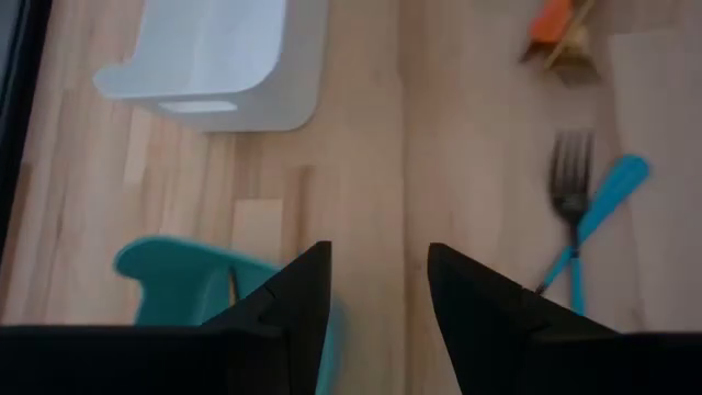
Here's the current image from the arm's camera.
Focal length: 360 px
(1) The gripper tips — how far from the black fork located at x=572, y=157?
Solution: Measured from the fingertips, the black fork located at x=572, y=157 is 18.4 centimeters away.
